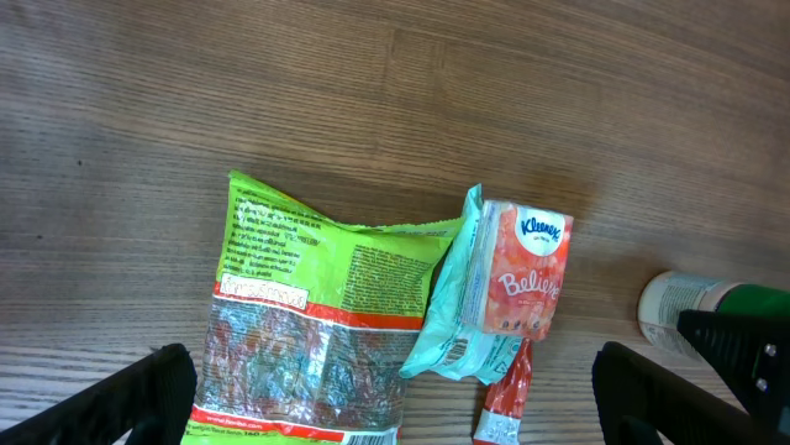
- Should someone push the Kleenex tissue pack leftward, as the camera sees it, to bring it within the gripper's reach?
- yes
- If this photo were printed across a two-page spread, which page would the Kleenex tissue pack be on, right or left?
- right
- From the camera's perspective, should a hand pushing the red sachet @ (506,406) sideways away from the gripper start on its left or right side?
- left
